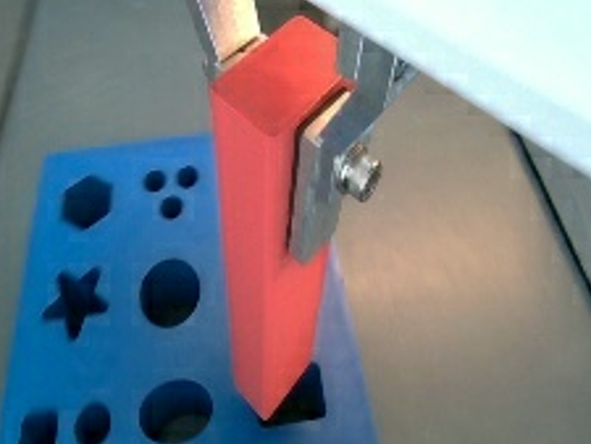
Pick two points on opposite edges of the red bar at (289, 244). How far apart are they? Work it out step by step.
Actual size ≈ 14.1 cm
Opposite edges: (272, 37), (300, 375)
Size in pixels = √((300 - 272)² + (375 - 37)²) = 339 px
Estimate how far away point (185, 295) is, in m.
0.325
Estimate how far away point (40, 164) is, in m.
0.410
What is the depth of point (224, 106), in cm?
12.2
